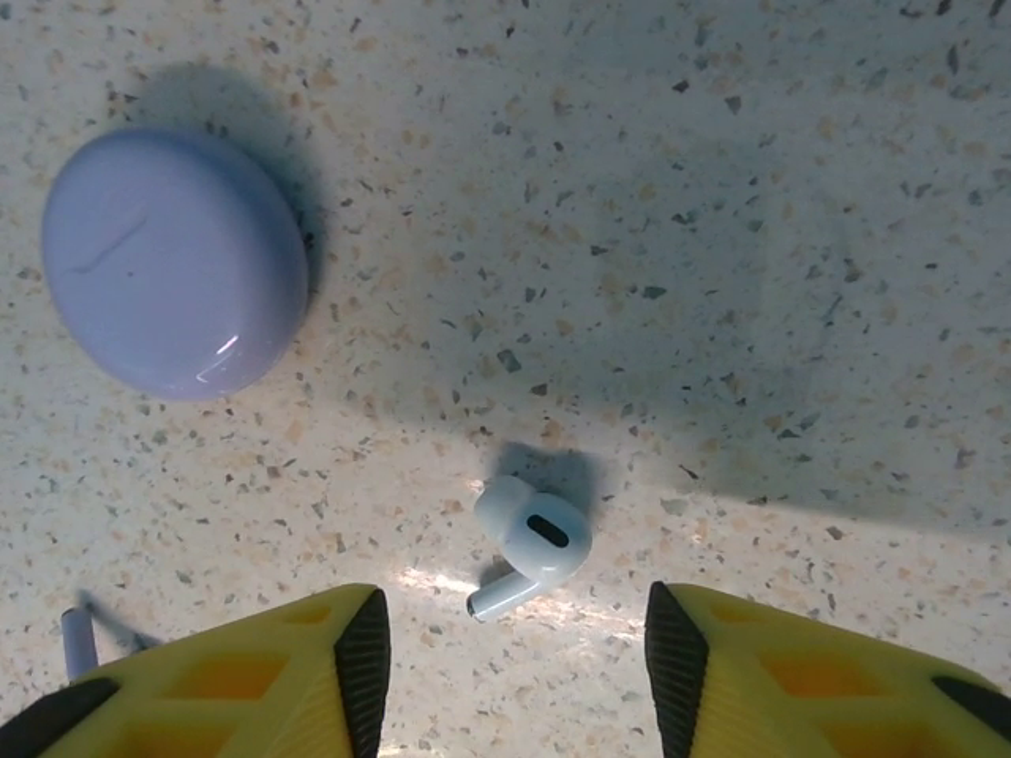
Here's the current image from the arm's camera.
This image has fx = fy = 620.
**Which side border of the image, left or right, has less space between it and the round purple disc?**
left

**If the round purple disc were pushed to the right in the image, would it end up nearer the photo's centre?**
yes

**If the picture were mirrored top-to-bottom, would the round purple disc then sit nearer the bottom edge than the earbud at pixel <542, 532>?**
yes

